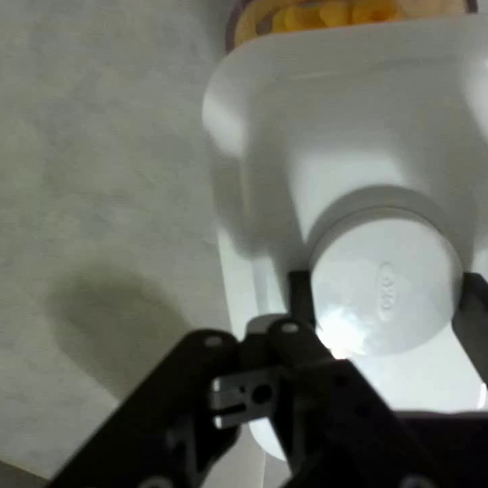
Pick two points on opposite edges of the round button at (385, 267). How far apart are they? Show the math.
True size ≈ 4.9 cm
Endpoints: (379, 207), (395, 353)
Size in the image = sqrt((395 - 379)^2 + (353 - 207)^2) = 147 px
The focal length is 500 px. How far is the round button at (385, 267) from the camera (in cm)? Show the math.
Depth = focal length * true size / size in the image = 500 * 4.9 / 147 = 16.7 cm
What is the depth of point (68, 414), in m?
0.493
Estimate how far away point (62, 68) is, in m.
0.354
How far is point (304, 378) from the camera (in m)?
0.098
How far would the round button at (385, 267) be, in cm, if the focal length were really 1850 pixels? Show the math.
Depth = focal length * true size / size in the image = 1850 * 4.9 / 147 = 61.7 cm
